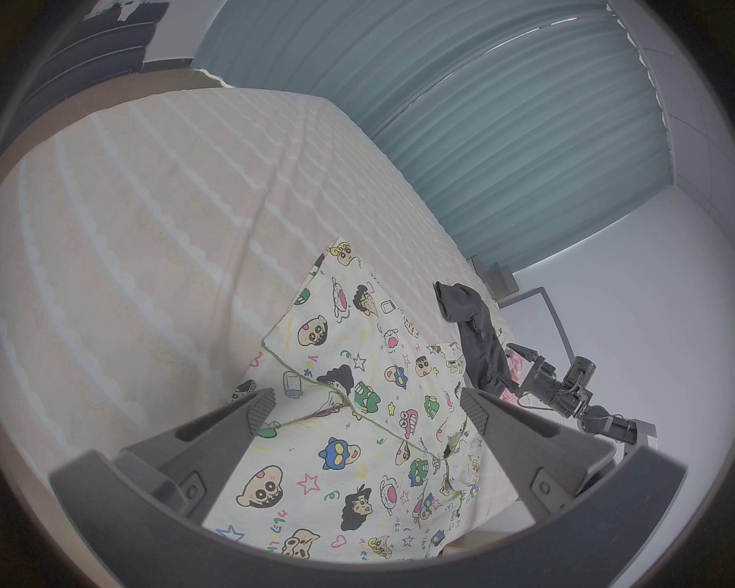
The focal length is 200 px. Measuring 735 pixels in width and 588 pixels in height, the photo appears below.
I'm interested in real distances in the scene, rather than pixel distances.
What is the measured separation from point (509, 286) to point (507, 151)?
1.120 m

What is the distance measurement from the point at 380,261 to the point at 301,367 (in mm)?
302

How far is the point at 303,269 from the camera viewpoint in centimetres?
27.6

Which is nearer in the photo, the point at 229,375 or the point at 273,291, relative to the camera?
the point at 229,375

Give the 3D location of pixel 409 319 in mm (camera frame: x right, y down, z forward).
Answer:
(96, 58, 436)

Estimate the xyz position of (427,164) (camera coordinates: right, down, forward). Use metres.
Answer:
(0.405, -0.878, 1.161)

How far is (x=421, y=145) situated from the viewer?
107.6cm

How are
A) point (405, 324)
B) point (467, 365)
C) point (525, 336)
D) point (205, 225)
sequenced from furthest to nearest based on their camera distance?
point (525, 336) → point (467, 365) → point (405, 324) → point (205, 225)

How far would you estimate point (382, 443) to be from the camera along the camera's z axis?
240mm

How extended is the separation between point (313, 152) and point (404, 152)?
3.214 ft

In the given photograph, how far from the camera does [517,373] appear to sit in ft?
2.351

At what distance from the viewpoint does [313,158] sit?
0.422 metres

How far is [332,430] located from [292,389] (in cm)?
6.7

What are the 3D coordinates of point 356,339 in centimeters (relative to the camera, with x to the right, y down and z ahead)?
(-1.5, 6.6, 28.7)

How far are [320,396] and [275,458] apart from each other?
8.4cm

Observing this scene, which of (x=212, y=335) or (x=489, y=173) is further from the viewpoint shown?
(x=489, y=173)

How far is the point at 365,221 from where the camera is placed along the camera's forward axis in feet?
1.541

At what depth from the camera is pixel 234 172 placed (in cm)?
24.5

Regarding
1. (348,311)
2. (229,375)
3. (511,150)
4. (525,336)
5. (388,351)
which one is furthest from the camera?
(525,336)

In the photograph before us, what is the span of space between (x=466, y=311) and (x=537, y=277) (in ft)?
4.795

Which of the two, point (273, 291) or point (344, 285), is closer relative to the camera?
point (273, 291)

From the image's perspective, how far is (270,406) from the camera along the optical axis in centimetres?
9.4

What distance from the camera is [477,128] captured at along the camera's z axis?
0.909 metres
